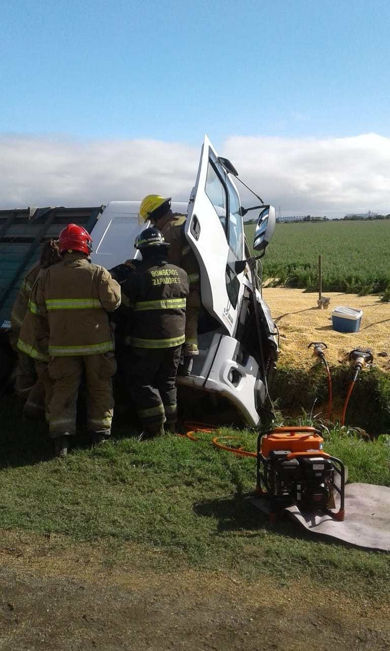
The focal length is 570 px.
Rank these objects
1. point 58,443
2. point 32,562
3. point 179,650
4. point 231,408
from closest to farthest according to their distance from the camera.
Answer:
point 179,650
point 32,562
point 58,443
point 231,408

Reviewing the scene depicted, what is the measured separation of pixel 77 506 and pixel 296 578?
1.77m

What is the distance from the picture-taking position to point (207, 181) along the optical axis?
591cm

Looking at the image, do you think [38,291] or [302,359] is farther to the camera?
[302,359]

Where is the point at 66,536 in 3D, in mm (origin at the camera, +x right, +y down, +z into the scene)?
(-889, 1463, 3971)

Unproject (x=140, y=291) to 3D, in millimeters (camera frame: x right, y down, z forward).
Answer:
(-525, -328, 5559)

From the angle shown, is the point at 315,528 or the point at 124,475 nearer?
the point at 315,528

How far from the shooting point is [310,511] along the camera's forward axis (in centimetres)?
426

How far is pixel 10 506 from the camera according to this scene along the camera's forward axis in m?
4.35

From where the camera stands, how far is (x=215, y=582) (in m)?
3.42

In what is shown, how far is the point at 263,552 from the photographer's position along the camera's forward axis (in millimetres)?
3738

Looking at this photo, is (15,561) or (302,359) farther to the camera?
(302,359)

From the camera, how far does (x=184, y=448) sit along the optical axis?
538cm

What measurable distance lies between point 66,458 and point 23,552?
1.47m

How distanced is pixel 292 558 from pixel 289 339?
5285 mm

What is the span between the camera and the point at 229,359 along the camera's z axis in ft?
19.5

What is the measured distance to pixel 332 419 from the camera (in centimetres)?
734

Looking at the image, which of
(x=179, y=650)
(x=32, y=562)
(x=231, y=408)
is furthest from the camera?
(x=231, y=408)

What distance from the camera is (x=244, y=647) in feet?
9.35

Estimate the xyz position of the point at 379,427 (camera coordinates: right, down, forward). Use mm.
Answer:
(2318, 1288, 7211)

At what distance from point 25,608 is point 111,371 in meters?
2.56

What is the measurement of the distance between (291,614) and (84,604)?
3.74 feet

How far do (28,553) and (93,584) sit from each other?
24.9 inches
